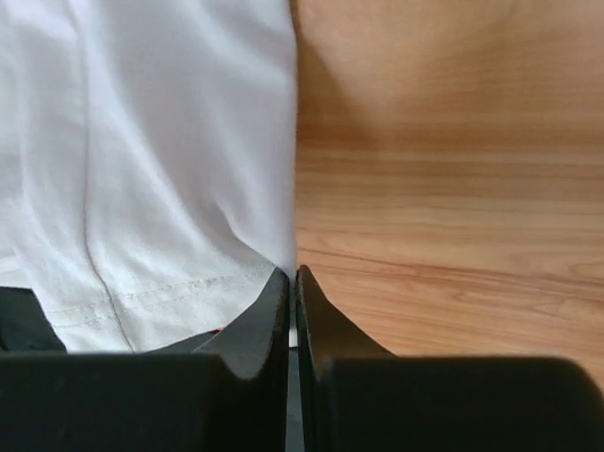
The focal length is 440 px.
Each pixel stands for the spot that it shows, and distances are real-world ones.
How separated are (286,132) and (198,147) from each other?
1.58 inches

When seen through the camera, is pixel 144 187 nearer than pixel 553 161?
No

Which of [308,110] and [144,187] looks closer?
[308,110]

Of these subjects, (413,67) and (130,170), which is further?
(130,170)

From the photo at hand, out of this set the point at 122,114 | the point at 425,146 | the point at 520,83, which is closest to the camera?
the point at 520,83

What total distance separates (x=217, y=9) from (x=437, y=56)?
7.6cm

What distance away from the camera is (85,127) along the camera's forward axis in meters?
0.192

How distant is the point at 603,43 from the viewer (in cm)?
11.9

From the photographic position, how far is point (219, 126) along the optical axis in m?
0.177

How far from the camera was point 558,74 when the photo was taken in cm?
12.7

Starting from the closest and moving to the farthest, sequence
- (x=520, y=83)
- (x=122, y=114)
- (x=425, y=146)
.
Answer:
(x=520, y=83)
(x=425, y=146)
(x=122, y=114)

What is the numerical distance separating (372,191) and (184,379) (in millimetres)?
144

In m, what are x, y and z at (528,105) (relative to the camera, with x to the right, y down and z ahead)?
(0.069, -0.037, 0.134)

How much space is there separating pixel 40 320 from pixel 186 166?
23.0 cm

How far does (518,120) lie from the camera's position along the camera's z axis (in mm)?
137

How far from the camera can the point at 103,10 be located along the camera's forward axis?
15.9 cm

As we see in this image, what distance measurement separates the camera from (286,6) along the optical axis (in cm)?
14.2

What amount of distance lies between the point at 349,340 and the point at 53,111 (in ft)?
0.568

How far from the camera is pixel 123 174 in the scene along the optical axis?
198mm

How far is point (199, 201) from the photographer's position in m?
0.189

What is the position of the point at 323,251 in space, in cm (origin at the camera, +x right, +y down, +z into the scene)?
(1.0, 1.1, 19.7)

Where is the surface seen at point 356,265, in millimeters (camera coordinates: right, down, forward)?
(24, 17, 194)

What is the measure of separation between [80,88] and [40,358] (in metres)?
0.179
